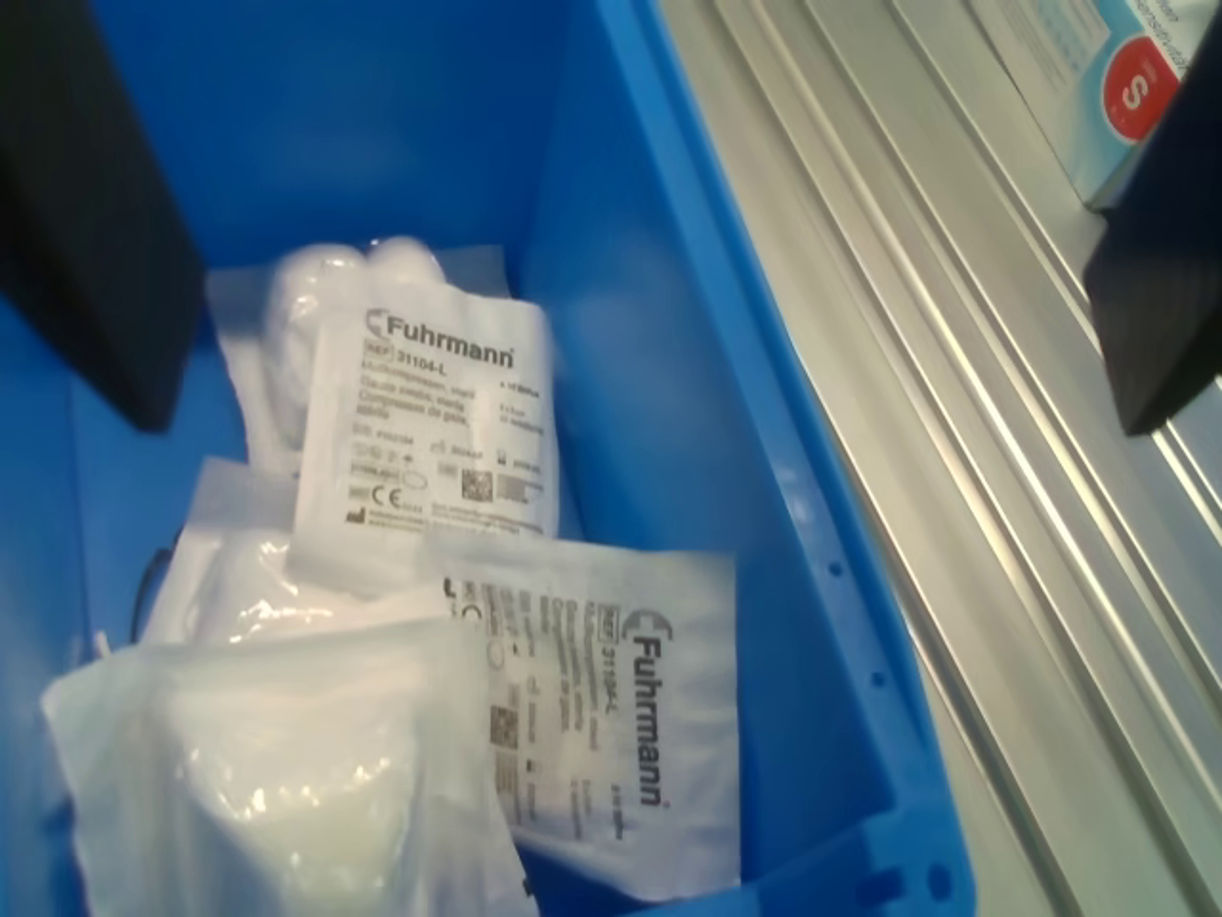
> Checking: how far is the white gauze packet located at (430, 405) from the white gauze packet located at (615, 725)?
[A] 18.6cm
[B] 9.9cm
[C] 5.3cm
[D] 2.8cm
[B]
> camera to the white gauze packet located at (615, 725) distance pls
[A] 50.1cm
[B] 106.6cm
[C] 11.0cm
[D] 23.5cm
[D]
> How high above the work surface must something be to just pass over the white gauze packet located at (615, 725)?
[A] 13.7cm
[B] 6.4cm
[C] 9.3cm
[C]
